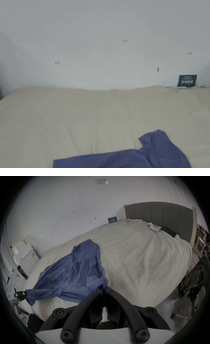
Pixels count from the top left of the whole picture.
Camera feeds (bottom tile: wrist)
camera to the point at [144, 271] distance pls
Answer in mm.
202
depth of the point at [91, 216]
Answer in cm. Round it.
94
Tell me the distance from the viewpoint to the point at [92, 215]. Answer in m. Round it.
0.94
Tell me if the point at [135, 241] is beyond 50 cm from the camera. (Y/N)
N.
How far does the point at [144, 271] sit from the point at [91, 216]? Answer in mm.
1181
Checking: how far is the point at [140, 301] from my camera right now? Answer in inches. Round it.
5
